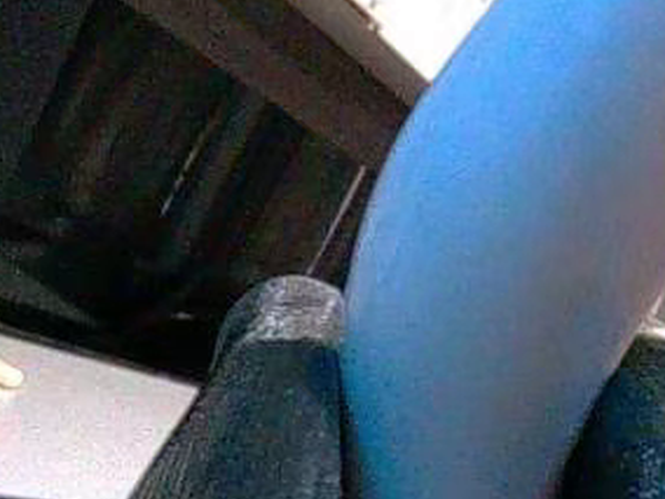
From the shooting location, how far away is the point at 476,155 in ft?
0.21

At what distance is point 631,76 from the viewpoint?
6.2 centimetres

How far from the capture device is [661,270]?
6.9 cm

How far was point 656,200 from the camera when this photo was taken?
6.5 centimetres

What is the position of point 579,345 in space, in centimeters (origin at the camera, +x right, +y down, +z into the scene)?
(1.8, 0.7, 7.0)

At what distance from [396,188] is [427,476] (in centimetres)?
2.3

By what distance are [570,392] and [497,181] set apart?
0.060 ft

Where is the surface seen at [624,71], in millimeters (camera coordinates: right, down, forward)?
(19, -12, 62)

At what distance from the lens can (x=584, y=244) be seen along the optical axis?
0.07 m

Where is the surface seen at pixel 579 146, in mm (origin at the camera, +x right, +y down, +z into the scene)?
(17, -7, 64)

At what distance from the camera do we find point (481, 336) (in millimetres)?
70

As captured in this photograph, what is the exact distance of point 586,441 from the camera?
0.07 m

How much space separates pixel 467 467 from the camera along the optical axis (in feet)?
0.25

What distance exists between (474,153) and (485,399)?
0.065 ft

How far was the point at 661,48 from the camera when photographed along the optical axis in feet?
0.20
